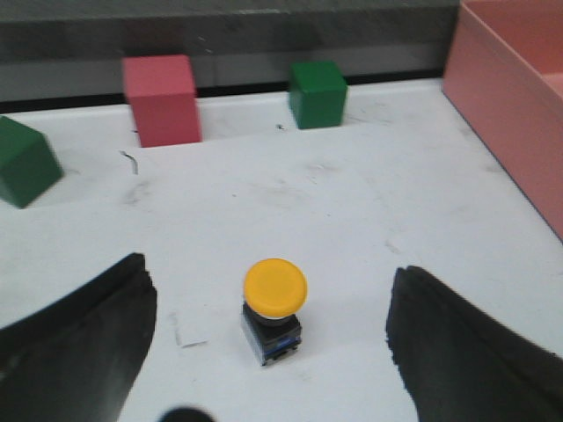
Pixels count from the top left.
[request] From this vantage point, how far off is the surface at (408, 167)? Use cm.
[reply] approx. 43.3 cm
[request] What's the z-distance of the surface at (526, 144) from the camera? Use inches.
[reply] approx. 15.8 in
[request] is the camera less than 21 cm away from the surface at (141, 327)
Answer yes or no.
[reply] yes
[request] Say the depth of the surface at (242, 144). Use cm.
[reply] approx. 43.7 cm
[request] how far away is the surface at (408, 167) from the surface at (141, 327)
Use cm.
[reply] approx. 37.2 cm
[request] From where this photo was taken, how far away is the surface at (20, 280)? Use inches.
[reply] approx. 12.7 in
